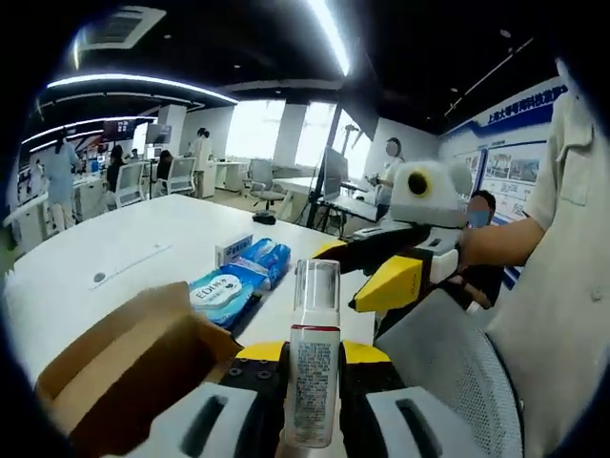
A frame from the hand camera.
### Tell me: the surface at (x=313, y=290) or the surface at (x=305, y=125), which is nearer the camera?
surface at (x=313, y=290)

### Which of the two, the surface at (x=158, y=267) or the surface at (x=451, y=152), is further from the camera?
surface at (x=451, y=152)

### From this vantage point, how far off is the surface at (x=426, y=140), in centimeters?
334.9

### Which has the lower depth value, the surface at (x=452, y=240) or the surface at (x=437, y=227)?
surface at (x=452, y=240)

